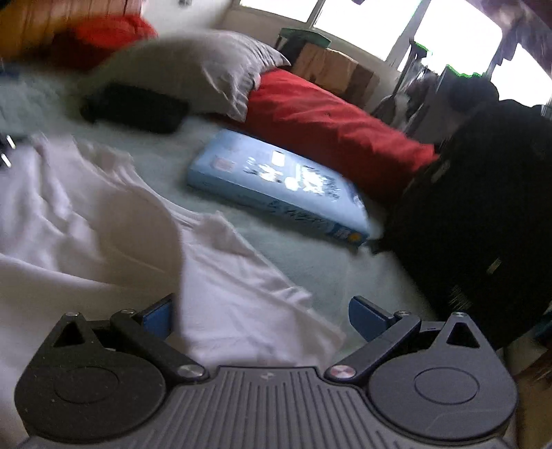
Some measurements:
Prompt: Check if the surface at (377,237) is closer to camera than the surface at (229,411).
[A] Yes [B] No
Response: B

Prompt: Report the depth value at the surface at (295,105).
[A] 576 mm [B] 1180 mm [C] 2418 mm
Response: A

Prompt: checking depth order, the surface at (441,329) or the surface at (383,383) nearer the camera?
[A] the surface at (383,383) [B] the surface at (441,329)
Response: A

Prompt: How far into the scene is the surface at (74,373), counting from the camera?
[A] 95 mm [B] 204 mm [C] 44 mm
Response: C

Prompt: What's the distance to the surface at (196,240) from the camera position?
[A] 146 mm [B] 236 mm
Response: B

